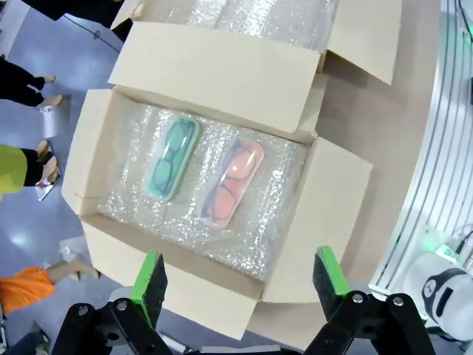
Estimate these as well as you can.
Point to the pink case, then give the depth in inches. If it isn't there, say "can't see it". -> (233,180), 18.7 inches
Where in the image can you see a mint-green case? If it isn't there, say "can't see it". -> (172,157)
